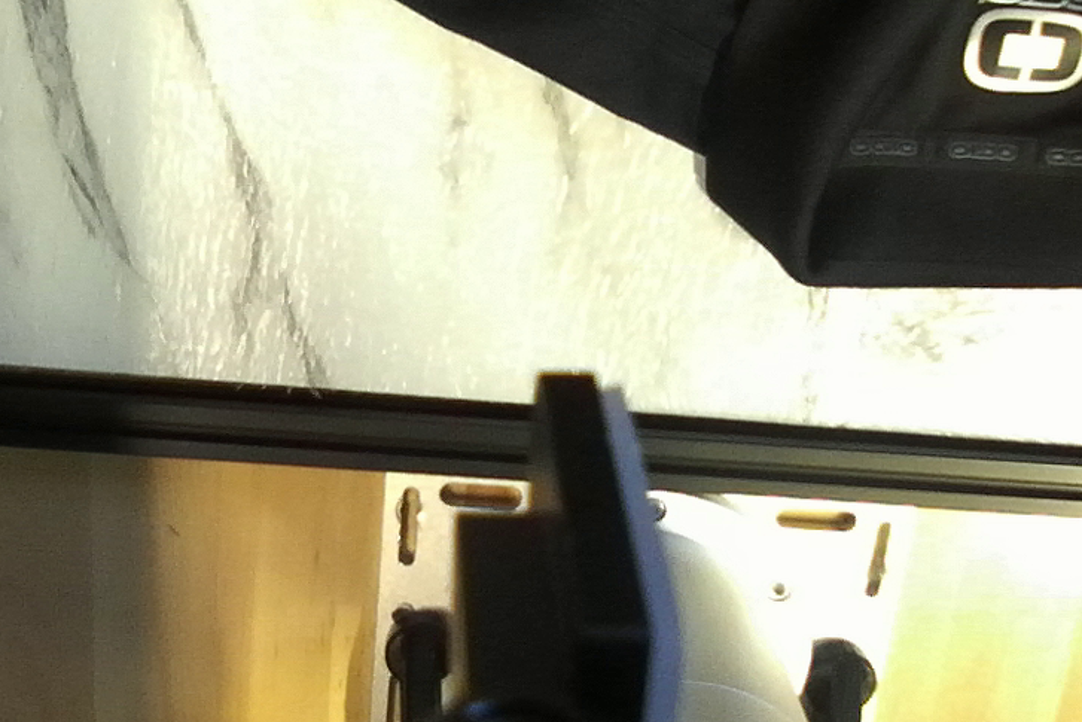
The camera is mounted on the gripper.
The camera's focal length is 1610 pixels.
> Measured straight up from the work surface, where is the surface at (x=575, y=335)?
Measured up from the work surface, the surface at (x=575, y=335) is at 0.0 inches.
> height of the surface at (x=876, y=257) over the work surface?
Relative to the work surface, the height of the surface at (x=876, y=257) is 0.8 inches.
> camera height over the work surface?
The lens's height over the work surface is 20.3 inches.
